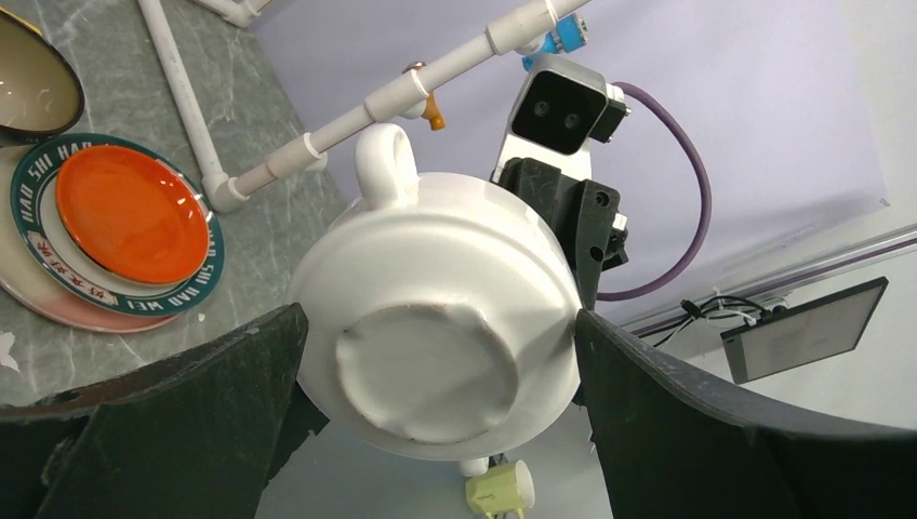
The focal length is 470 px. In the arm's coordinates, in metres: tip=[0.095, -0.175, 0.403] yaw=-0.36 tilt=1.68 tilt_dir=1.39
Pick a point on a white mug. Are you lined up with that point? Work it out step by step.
White mug: at (434, 292)
Where the gripper would land if lowered vertically: (438, 317)
Gap right in the picture ≈ -0.012 m
Gap up in the picture ≈ -0.003 m
Picture right, in the arm's axes = (cos(yaw), sin(yaw)) = (cos(-0.36), sin(-0.36)) = (0.936, -0.352)
Picture up, in the arm's axes = (-sin(yaw), cos(yaw)) = (0.352, 0.936)
Move = gap right * picture right + gap up * picture up = -0.012 * (0.936, -0.352) + (-0.003) * (0.352, 0.936) = (-0.012, 0.001) m
Goal = tip + move = (0.095, -0.175) + (-0.012, 0.001) = (0.083, -0.174) m
Length of the move = sqrt((-0.012)^2 + 0.001^2) = 0.012 m
Lined up (within 0.02 m)? 0.012 < 0.02, so yes
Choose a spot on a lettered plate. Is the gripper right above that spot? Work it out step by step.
Lettered plate: at (160, 302)
Where the gripper would land if lowered vertically: (438, 317)
Gap right in the picture ≈ 0.025 m (as if seen from straight overhead; perspective puts the point's pixel left of the landing spot)
Gap up in the picture ≈ 0.229 m
Picture right, in the arm's axes = (cos(yaw), sin(yaw)) = (cos(-0.36), sin(-0.36)) = (0.936, -0.352)
Picture up, in the arm's axes = (-sin(yaw), cos(yaw)) = (0.352, 0.936)
Move = gap right * picture right + gap up * picture up = 0.025 * (0.936, -0.352) + 0.229 * (0.352, 0.936) = (0.104, 0.206) m
Goal = tip + move = (0.095, -0.175) + (0.104, 0.206) = (0.199, 0.031) m
Length of the move = sqrt(0.104^2 + 0.206^2) = 0.231 m
Lined up (within 0.02 m)? 0.231 >= 0.02, so no
